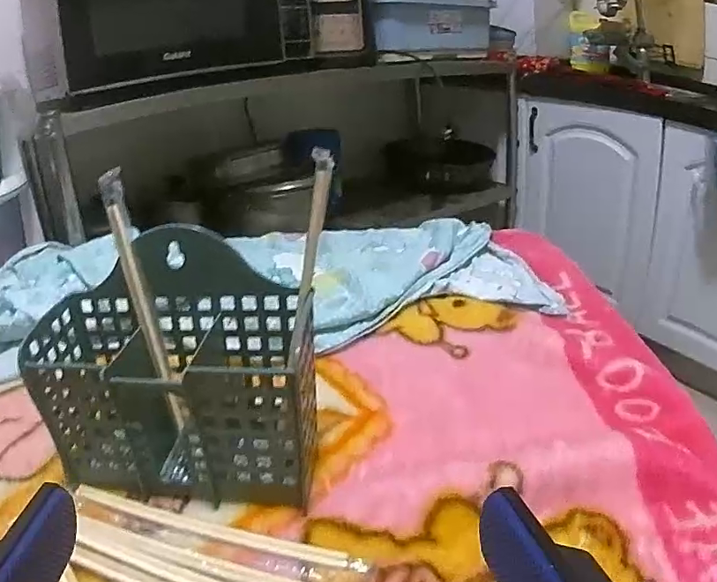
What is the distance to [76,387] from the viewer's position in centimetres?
28.7

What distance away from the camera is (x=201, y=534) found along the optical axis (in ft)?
0.969

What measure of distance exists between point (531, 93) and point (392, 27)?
458 millimetres

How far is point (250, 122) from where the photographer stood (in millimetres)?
1317

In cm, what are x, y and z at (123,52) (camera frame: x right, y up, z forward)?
(-35.1, 38.6, 73.7)

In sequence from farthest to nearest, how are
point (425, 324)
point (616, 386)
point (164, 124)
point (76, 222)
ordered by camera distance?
point (164, 124) > point (76, 222) > point (425, 324) > point (616, 386)

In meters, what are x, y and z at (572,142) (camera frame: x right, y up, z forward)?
(0.579, 0.401, 1.334)

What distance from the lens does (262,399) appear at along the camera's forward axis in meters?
0.281

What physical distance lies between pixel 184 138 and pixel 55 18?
1.828 feet

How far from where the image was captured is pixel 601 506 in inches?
12.16

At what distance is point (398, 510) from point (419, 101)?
1.539 m

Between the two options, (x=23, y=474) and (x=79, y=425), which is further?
(x=23, y=474)

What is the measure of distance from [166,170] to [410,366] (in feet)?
3.135

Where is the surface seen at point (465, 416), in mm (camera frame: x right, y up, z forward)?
(82, -92, 396)

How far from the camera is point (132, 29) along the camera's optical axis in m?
0.732

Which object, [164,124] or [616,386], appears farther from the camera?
[164,124]

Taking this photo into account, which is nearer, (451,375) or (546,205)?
(451,375)

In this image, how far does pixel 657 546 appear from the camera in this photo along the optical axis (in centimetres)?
27.5

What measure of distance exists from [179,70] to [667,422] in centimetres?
82.7

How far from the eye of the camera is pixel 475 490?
31.8 cm

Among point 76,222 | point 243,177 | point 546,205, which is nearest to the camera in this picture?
point 76,222

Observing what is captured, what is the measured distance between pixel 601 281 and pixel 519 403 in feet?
3.771

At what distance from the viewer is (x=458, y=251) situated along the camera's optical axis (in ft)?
2.138
